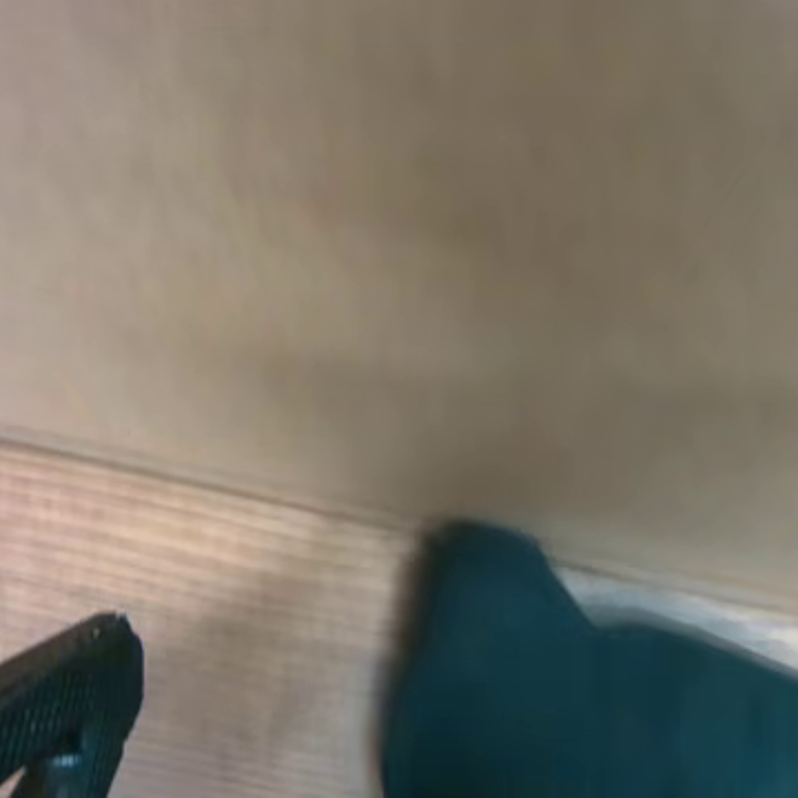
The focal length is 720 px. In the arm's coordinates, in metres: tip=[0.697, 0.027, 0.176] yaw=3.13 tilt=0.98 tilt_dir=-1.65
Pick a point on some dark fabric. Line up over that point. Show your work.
Dark fabric: pixel (557, 708)
Going straight down, the gripper lands at: (432, 745)
Gap right in the picture ≈ 0.041 m
Gap up in the picture ≈ 0.011 m
Picture right, in the arm's axes = (cos(yaw), sin(yaw)) = (cos(3.13), sin(3.13)) = (-1.000, 0.012)
Picture up, in the arm's axes = (-sin(yaw), cos(yaw)) = (-0.012, -1.000)
Move = gap right × picture right + gap up × picture up = 0.041 × (-1.000, 0.012) + 0.011 × (-0.012, -1.000) = (-0.041, -0.011) m
Target = tip + move = (0.697, 0.027) + (-0.041, -0.011) = (0.656, 0.016) m
Length of the move = √((-0.041)² + (-0.011)²) = 0.042 m
Lined up before the move (within 0.02 m)? 0.042 ≥ 0.02, so no
